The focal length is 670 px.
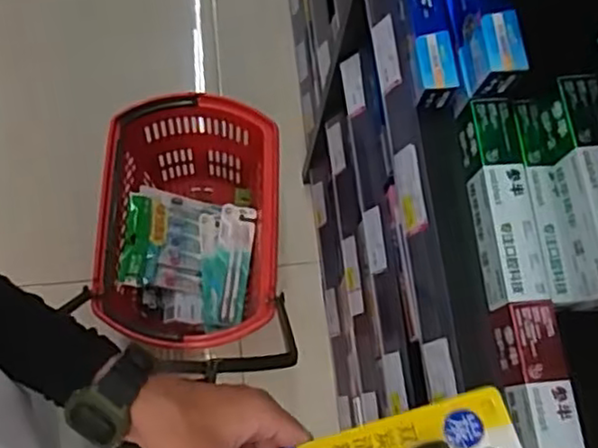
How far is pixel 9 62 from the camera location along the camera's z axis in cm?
180.0

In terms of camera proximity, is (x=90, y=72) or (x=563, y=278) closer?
(x=563, y=278)

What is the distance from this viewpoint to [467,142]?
766 mm

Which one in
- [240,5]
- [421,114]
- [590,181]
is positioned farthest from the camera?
[240,5]

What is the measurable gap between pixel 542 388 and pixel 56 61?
159.5 centimetres

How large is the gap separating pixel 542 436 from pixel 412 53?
0.43 meters

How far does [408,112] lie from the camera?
0.82 m

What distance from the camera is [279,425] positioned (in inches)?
17.23

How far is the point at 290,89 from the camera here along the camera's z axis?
1838mm

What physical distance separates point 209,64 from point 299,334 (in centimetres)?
84.6

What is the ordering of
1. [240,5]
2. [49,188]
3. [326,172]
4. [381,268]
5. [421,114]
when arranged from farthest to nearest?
[49,188] → [240,5] → [326,172] → [381,268] → [421,114]

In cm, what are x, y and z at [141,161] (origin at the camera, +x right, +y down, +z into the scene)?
(-31.7, -12.5, 131.6)

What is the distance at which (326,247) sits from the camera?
4.738 feet

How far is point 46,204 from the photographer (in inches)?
80.41

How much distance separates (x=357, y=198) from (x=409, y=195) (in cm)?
42.0

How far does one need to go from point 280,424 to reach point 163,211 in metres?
0.86

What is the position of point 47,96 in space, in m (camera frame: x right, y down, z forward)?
(-0.729, -0.369, 1.881)

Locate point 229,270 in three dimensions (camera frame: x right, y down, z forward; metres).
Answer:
(-0.135, 0.091, 1.288)

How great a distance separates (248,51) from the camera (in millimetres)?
1832

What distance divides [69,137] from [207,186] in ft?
2.30

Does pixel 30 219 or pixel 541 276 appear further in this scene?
pixel 30 219

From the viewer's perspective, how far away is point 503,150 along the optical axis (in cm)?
73.9

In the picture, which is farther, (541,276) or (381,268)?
(381,268)
